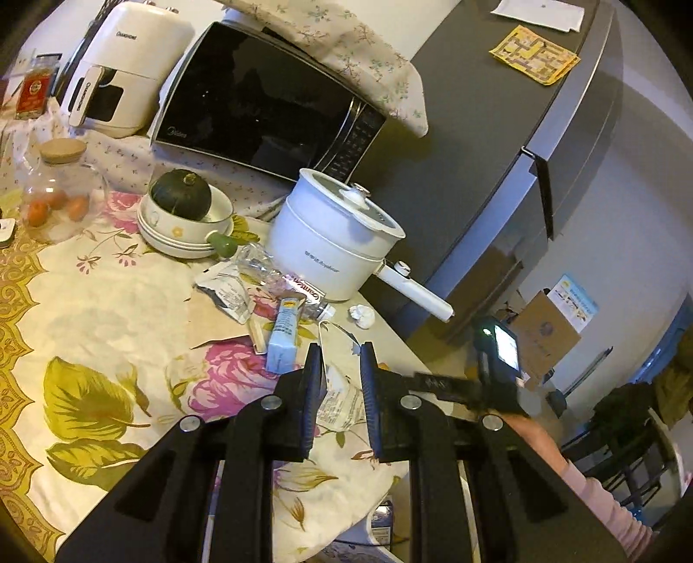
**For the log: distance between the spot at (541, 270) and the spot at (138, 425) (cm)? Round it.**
290 centimeters

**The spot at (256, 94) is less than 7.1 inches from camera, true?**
no

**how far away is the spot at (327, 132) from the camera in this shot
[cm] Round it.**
49 centimeters

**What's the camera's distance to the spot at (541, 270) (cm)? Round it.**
208 centimeters

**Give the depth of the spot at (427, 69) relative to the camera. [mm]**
610 millimeters

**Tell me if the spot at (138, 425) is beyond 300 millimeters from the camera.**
no

